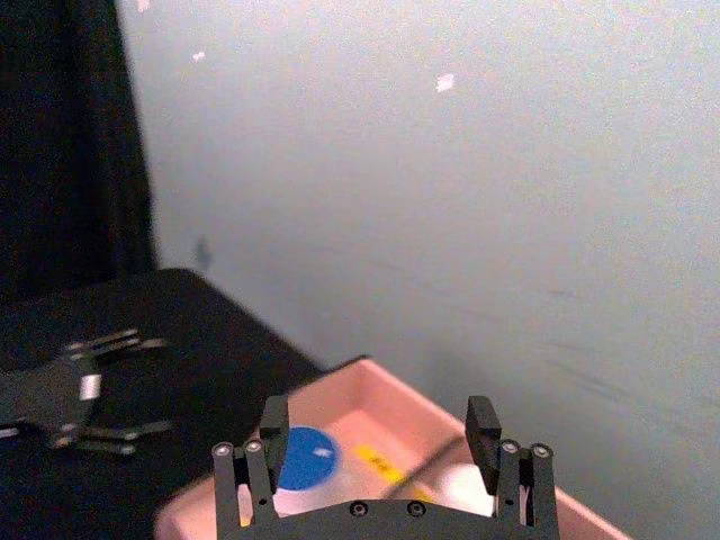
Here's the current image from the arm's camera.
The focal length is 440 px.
From the camera, how far is the surface at (713,285)?
A) 566 millimeters
B) 1203 millimeters
C) 266 millimeters
-> C
From the camera, how far is the surface at (213,333)?
A) 3138 millimeters
B) 655 millimeters
C) 1433 millimeters
-> B
From the camera, how far is the surface at (606,252)?
A) 1253 millimeters
B) 783 millimeters
C) 306 millimeters
D) 489 millimeters
-> C
From the camera, how far is the surface at (599,207)?
A) 302 millimeters
B) 72 millimeters
C) 147 millimeters
-> A
